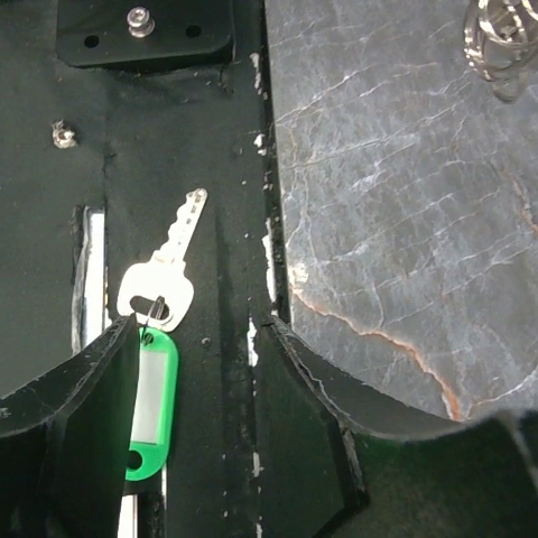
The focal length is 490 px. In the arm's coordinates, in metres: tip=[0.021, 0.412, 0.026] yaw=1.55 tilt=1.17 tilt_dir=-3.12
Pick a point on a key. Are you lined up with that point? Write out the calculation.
Key: pixel (154, 279)
Where the gripper would land if it went straight down: (202, 332)
Error right in the image ≈ -0.016 m
Error up in the image ≈ 0.019 m
Image right, in the arm's axes = (cos(yaw), sin(yaw)) = (cos(1.55), sin(1.55)) = (0.021, 1.000)
Image up, in the arm's axes = (-sin(yaw), cos(yaw)) = (-1.000, 0.021)
Move = error right × image right + error up × image up = -0.016 × (0.021, 1.000) + 0.019 × (-1.000, 0.021) = (-0.019, -0.016) m
Target = tip + move = (0.021, 0.412) + (-0.019, -0.016) = (0.002, 0.396) m
Distance to move = √((-0.019)² + (-0.016)²) = 0.025 m
Lined up (within 0.02 m)? 0.025 ≥ 0.02, so no
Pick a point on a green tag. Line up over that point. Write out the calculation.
Green tag: pixel (150, 436)
Where the gripper would land if it went straight down: (202, 332)
Error right in the image ≈ -0.016 m
Error up in the image ≈ -0.033 m
Image right, in the arm's axes = (cos(yaw), sin(yaw)) = (cos(1.55), sin(1.55)) = (0.021, 1.000)
Image up, in the arm's axes = (-sin(yaw), cos(yaw)) = (-1.000, 0.021)
Move = error right × image right + error up × image up = -0.016 × (0.021, 1.000) + (-0.033) × (-1.000, 0.021) = (0.033, -0.017) m
Target = tip + move = (0.021, 0.412) + (0.033, -0.017) = (0.054, 0.395) m
Distance to move = √(0.033² + (-0.017)²) = 0.037 m
Lined up before the move (within 0.02 m)? 0.037 ≥ 0.02, so no
